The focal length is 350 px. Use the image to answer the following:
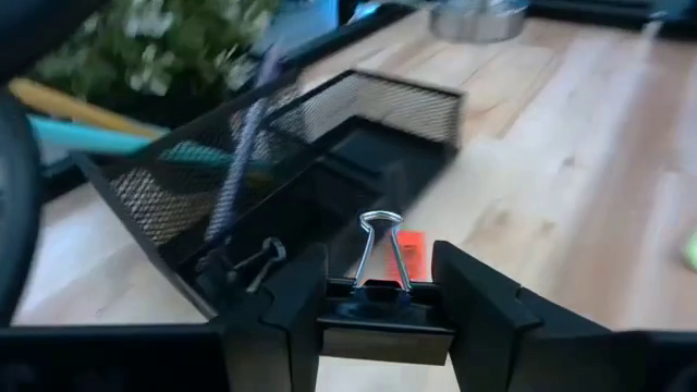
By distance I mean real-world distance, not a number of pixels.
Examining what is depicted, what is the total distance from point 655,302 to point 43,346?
24.4 centimetres

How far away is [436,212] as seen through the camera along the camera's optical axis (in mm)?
241

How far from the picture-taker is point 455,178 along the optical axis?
0.267m

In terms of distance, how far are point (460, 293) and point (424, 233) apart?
0.147 metres

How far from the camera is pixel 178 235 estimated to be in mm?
228

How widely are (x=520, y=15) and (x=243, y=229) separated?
462mm

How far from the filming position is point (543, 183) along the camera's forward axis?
0.257m

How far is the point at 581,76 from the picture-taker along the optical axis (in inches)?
14.88

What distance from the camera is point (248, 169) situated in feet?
0.615

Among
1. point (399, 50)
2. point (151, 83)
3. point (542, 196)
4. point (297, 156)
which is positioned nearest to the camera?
point (151, 83)

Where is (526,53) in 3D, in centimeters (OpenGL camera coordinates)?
(21.7, 18.0, -43.2)

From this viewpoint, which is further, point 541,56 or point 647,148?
point 541,56

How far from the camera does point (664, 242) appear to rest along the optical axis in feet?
0.692

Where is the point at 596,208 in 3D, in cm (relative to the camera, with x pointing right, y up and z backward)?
(16.5, -0.6, -23.5)

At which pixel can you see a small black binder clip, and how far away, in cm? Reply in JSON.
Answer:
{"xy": [378, 299], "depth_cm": 8.8}

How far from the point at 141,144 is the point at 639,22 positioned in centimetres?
58.3

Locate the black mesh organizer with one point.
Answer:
[328,131]

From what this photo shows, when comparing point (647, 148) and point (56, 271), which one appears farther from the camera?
point (647, 148)

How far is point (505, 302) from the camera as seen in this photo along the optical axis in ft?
0.223
